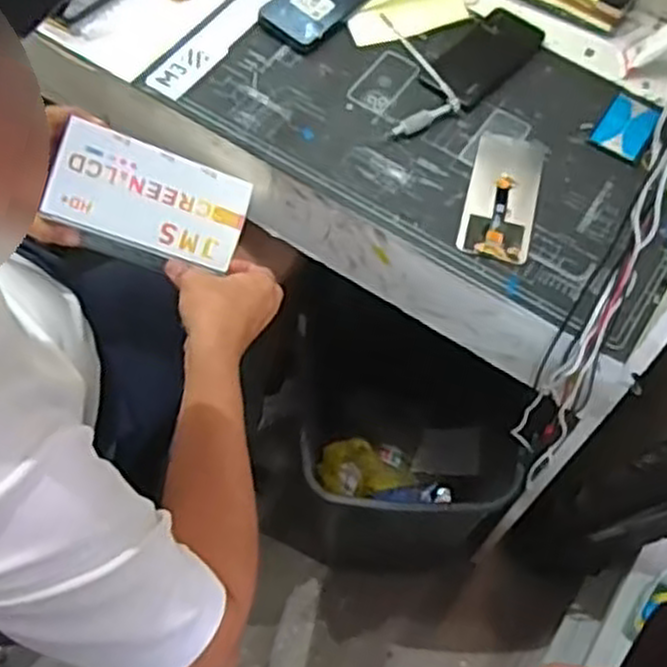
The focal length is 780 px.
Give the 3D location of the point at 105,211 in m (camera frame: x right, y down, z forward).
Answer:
(-0.212, -0.112, 0.761)

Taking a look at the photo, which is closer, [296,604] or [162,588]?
[162,588]

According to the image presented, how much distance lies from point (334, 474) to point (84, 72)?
2.419ft

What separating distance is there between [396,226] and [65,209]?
1.029 feet

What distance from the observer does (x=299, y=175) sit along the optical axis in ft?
2.70

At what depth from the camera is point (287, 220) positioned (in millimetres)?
888

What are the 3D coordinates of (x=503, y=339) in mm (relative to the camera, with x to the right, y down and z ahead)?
(174, 7, 785)

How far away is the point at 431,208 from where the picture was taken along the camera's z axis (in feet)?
2.64

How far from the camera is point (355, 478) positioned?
1.34m

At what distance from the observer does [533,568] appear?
4.518ft

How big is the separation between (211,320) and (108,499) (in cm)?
21.9

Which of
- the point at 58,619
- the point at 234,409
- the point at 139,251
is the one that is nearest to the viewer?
the point at 58,619

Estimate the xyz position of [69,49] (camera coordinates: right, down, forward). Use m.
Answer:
(-0.274, -0.295, 0.868)

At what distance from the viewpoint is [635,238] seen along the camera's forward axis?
2.104ft

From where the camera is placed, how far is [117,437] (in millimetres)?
847

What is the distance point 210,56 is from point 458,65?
10.76 inches

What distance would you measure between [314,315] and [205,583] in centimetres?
54.9

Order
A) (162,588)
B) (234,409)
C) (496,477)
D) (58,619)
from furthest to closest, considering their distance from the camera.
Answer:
(496,477), (234,409), (162,588), (58,619)

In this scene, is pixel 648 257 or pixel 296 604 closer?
pixel 648 257

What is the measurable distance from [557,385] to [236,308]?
1.125 feet

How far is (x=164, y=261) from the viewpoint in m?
0.78

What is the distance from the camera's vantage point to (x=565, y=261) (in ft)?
2.56

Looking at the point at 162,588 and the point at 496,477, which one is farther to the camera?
the point at 496,477
